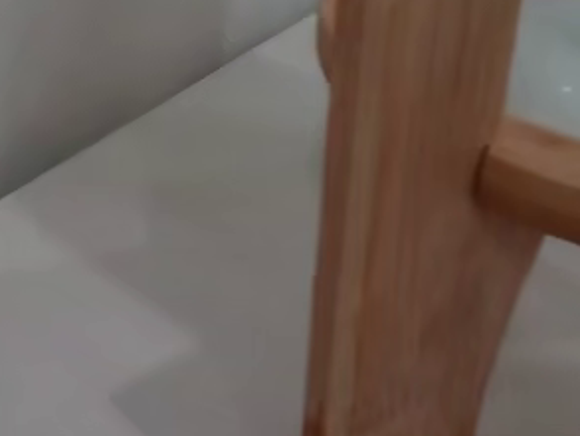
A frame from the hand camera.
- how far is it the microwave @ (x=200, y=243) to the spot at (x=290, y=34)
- microwave not found
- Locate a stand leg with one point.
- (x=412, y=236)
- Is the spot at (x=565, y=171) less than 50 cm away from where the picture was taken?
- yep
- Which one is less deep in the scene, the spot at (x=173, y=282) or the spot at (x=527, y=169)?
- the spot at (x=527, y=169)
